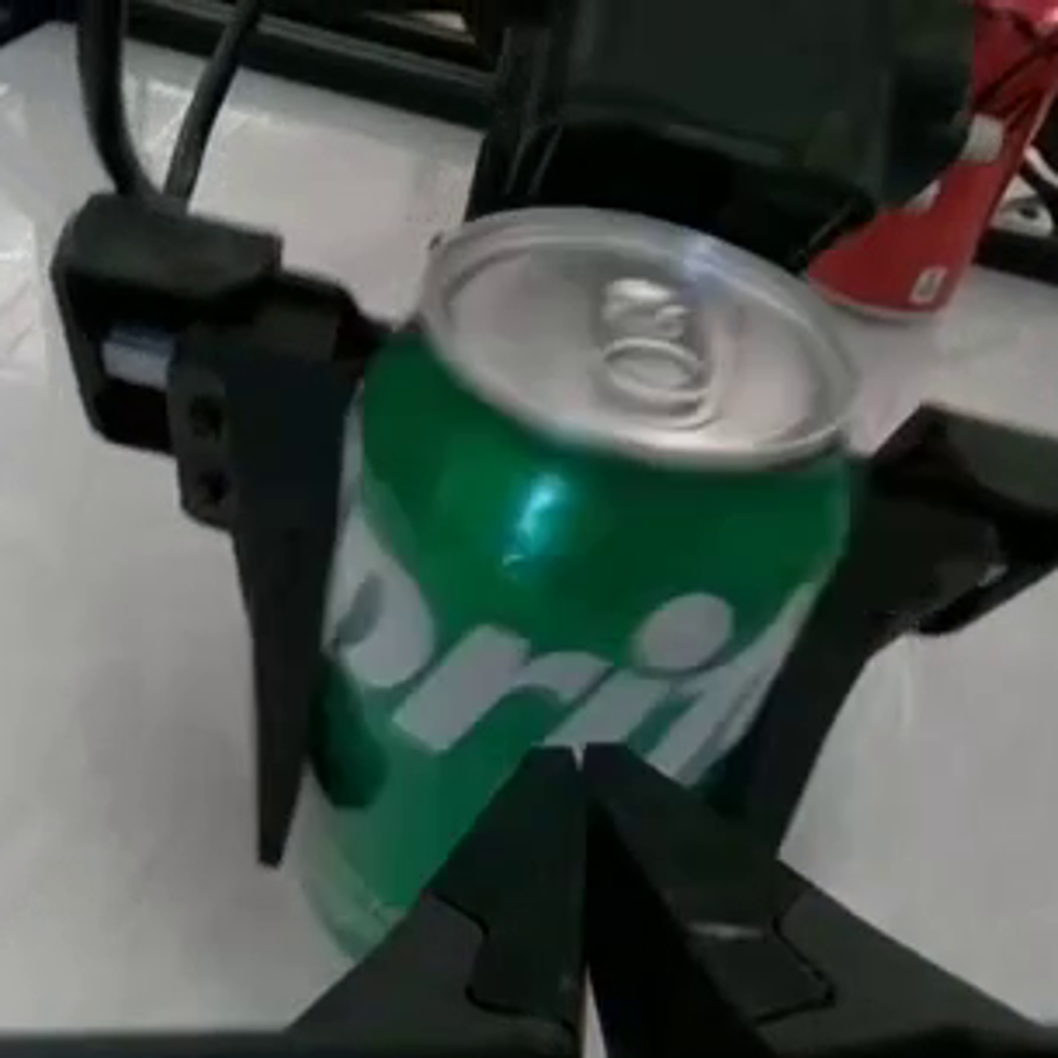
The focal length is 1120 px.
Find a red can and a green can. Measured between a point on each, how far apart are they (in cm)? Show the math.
Red can: at (896, 265), depth ≈ 41.2 cm
Green can: at (594, 449), depth ≈ 11.9 cm
Difference across the image ≈ 18.3 cm
Depth difference = 41.2 - 11.9 = 29.3 cm
Total distance = √(difference across the image² + depth difference²) = √(18.3² + 29.3²) = 34.5 cm
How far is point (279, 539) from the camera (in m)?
0.170
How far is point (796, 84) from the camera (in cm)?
14.0
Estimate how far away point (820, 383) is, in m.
0.129
